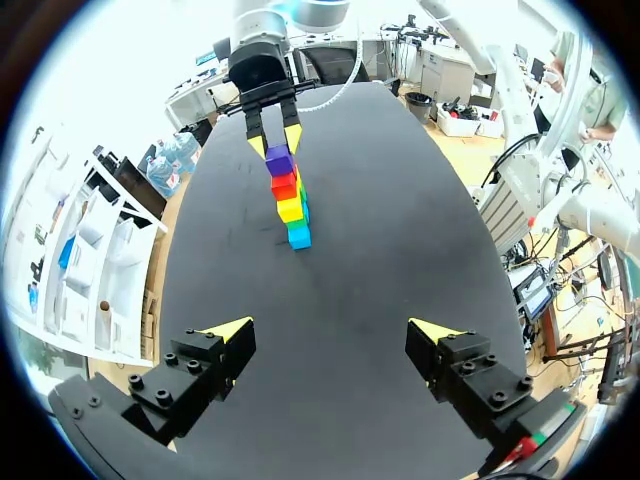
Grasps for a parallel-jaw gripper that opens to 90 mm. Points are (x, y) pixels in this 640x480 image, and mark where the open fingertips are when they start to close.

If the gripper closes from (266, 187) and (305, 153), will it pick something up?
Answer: Yes

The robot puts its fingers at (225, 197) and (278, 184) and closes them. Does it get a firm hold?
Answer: No

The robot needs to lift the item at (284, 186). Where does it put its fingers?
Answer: [[259, 184], [309, 167]]

